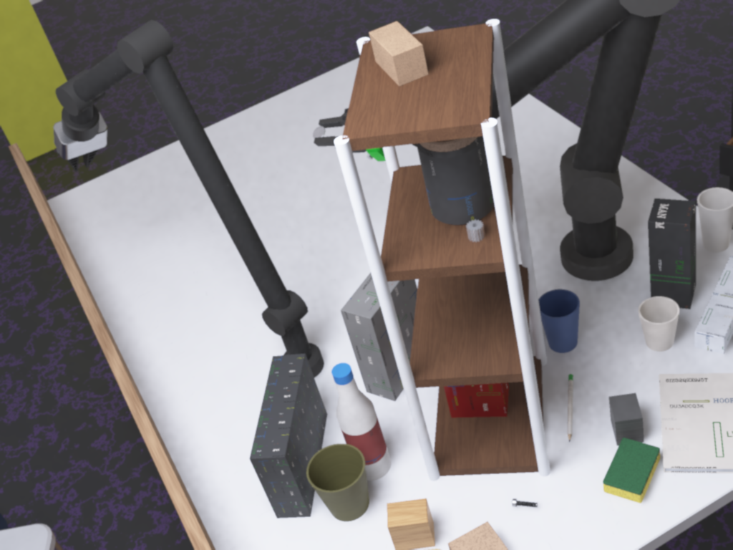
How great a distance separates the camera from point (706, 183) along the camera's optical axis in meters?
3.08

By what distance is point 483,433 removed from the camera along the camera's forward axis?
162.6 centimetres

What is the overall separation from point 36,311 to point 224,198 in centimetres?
193.4

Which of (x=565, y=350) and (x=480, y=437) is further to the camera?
(x=565, y=350)

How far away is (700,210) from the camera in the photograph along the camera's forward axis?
1.80 metres

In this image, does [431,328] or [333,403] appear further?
[333,403]

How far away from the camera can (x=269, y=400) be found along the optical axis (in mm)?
1588

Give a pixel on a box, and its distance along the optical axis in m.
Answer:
(399, 53), 1.219 m

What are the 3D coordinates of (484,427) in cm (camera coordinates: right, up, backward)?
(19.2, -24.7, -163.5)

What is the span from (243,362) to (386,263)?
0.64 m

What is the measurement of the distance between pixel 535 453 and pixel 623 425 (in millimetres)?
141

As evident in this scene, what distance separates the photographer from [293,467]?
153.0cm

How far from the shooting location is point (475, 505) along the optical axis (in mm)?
1548

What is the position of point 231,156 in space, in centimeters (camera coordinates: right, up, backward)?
(-32.6, 28.6, -243.7)

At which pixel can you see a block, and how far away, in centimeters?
[411, 524], 147.0 centimeters

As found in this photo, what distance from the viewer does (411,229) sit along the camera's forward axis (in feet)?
4.50

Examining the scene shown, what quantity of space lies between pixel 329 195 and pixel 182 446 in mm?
706

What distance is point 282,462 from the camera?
150.7cm

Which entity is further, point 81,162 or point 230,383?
point 81,162
